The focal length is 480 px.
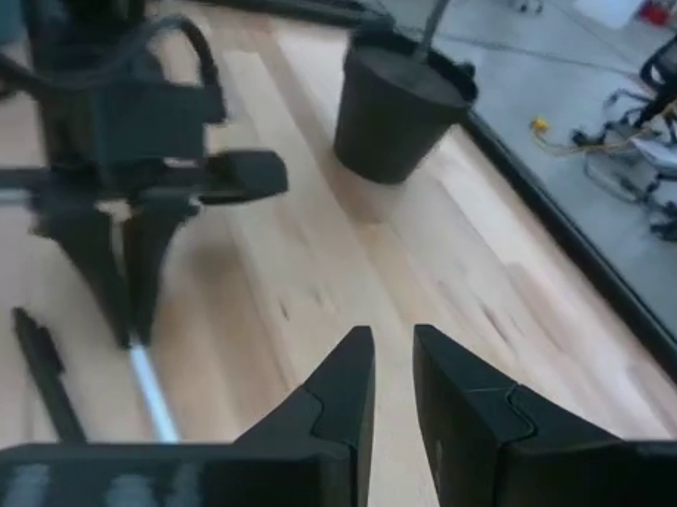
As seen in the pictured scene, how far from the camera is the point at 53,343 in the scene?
0.244 metres

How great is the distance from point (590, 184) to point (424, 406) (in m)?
2.930

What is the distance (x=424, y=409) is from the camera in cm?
9.2

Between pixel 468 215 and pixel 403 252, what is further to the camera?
pixel 468 215

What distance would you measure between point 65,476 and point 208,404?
0.229 metres

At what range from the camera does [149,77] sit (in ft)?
0.655

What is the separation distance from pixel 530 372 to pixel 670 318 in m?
2.122

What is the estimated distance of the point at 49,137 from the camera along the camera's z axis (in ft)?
0.748

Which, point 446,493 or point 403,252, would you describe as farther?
point 403,252

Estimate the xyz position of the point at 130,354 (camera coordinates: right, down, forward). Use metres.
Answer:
(-0.111, 0.054, 0.255)

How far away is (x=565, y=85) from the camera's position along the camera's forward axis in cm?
364.7

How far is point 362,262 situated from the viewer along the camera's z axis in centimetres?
36.5

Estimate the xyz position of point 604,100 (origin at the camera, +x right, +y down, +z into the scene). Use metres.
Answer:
(2.090, -1.204, 3.718)

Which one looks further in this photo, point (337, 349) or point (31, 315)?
point (31, 315)

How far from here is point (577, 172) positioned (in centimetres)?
268.4

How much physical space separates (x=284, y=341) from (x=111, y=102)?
0.537 ft

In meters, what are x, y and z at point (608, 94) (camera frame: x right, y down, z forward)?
(2.182, -1.284, 3.817)

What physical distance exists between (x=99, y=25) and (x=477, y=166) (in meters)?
0.407

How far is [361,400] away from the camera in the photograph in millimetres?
70

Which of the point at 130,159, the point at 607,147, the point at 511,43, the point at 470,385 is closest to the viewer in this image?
the point at 470,385

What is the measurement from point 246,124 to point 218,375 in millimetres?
254

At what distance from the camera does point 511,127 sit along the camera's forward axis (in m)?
2.814

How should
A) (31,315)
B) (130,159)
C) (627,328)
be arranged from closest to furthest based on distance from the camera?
(130,159)
(31,315)
(627,328)
